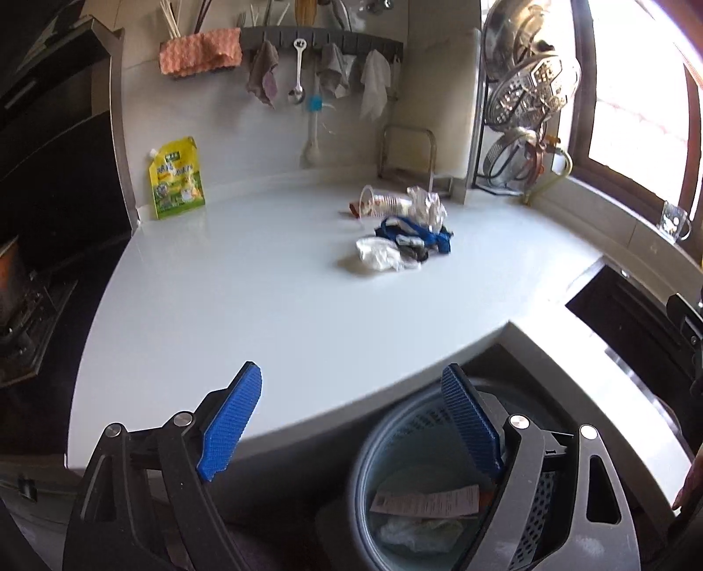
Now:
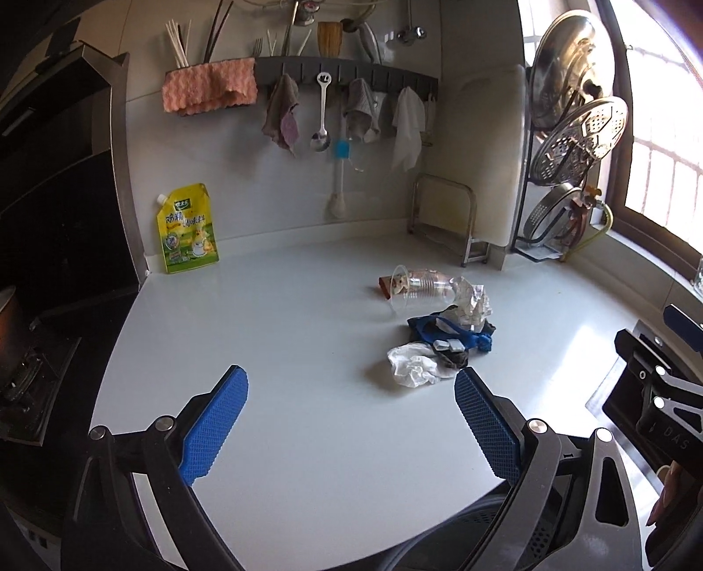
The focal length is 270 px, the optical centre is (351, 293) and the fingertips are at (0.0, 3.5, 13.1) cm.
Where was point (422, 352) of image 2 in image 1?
[386, 244]
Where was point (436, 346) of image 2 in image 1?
[398, 241]
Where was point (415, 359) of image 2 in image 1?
[380, 247]
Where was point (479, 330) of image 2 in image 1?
[437, 231]
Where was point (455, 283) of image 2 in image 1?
[412, 190]
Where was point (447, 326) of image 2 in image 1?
[408, 226]
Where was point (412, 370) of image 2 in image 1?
[377, 253]
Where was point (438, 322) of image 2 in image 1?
[400, 222]
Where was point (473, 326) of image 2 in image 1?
[431, 226]
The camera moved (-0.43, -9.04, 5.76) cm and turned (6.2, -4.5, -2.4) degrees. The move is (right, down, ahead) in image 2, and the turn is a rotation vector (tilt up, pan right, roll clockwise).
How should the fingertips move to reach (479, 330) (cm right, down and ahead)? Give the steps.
Same point in image 1: (437, 231)
Lens distortion: too large to triangulate
Depth by eye ~ 31.0 cm
Right of the camera ~ 16.1 cm
Down from the camera ~ 4.6 cm
From the fingertips = (right, down, depth) - fingertips = (16.1, 4.6, 31.0) - (0.0, 3.5, 13.1) = (16.1, 1.1, 17.9) cm
Between the fingers? no
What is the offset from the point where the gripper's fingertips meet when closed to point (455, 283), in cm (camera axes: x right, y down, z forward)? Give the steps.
Same point in image 1: (412, 190)
Lens distortion: too large to triangulate
Depth by eye ~ 30.9 cm
Right of the camera ~ 12.6 cm
Down from the camera ~ -1.3 cm
From the fingertips = (right, down, depth) - fingertips = (12.6, -1.3, 30.9) - (0.0, 3.5, 13.1) = (12.6, -4.8, 17.8) cm
Between the fingers? no
